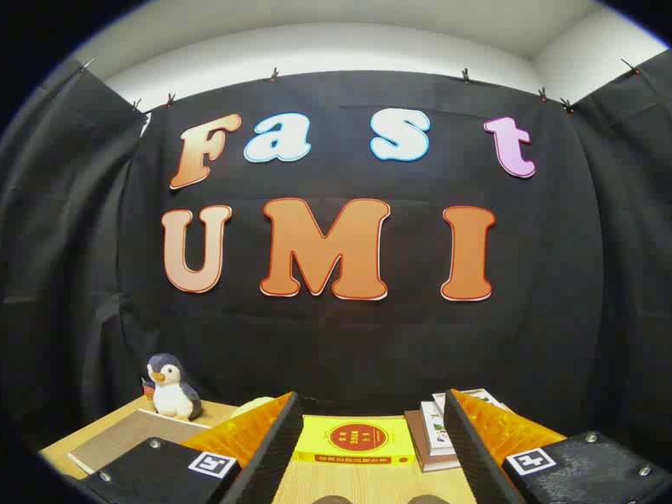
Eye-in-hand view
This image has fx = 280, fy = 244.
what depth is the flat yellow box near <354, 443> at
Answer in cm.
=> Maybe 45.1 cm.
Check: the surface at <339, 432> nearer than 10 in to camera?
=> no
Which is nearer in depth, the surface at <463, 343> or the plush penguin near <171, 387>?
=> Should be the plush penguin near <171, 387>.
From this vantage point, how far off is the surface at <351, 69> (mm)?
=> Somewhere near 859 mm.
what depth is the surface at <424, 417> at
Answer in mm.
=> Looks like 511 mm.
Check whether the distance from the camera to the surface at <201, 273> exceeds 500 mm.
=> yes
